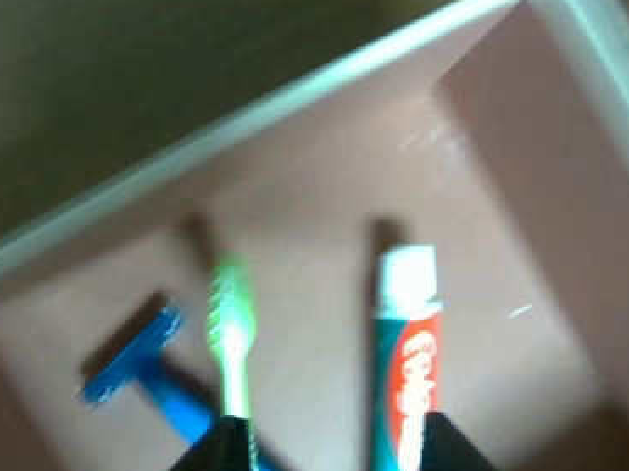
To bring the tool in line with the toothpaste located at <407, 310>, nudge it right.
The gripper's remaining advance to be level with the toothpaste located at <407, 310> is 8.9 centimetres.
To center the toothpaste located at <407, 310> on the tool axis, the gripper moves 3.0 centimetres right and 3.0 centimetres down.
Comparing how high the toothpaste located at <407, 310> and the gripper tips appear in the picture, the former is higher.
